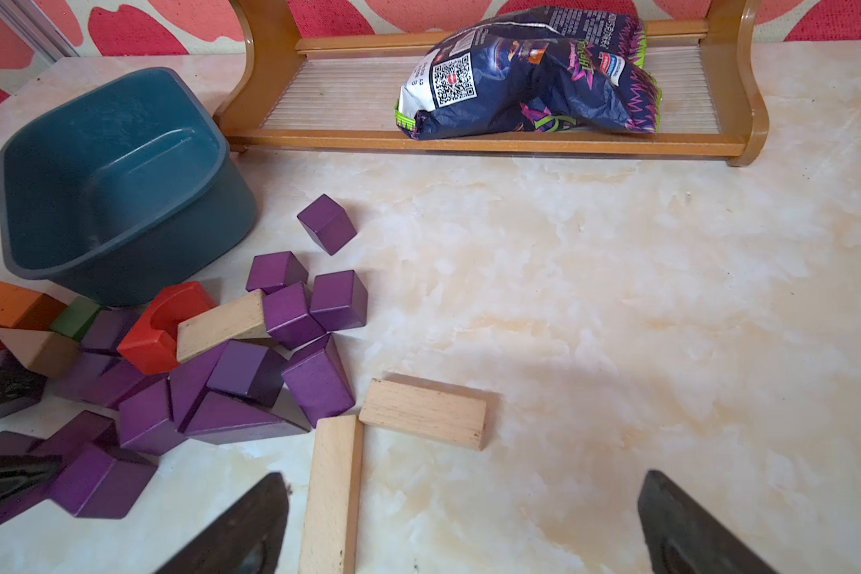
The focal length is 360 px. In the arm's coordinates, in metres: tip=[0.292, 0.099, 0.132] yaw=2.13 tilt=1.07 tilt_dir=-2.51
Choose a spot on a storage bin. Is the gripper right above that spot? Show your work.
Storage bin: pixel (190, 244)
Where the gripper would land: (488, 526)
Gap right in the picture ≈ -0.228 m
Gap up in the picture ≈ 0.177 m
Picture right, in the arm's axes = (cos(yaw), sin(yaw)) = (cos(2.13), sin(2.13)) = (-0.531, 0.848)
Picture up, in the arm's axes = (-sin(yaw), cos(yaw)) = (-0.848, -0.531)
Move = gap right × picture right + gap up × picture up = -0.228 × (-0.531, 0.848) + 0.177 × (-0.848, -0.531) = (-0.029, -0.287) m
Goal = tip + move = (0.292, 0.099) + (-0.029, -0.287) = (0.263, -0.188) m
Distance to move = √((-0.029)² + (-0.287)²) = 0.288 m
Lined up (within 0.02 m)? 0.288 ≥ 0.02, so no
